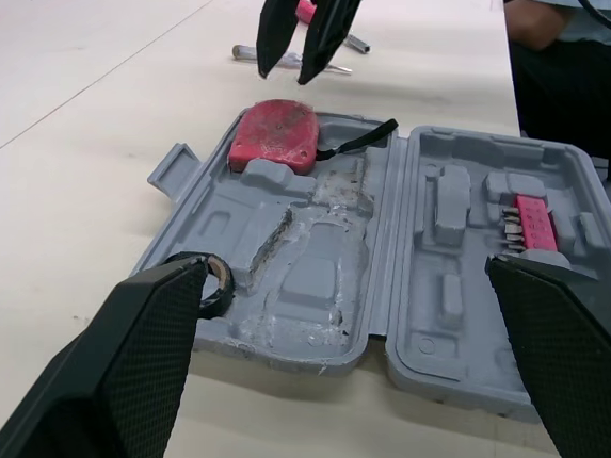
the spot at pixel (x=603, y=294) depth estimate: 3 inches.
range the spot at pixel (x=451, y=374) to the spot at pixel (x=164, y=445): 5 inches.
distance the spot at pixel (x=343, y=432) to the spot at pixel (x=513, y=249): 5 inches.
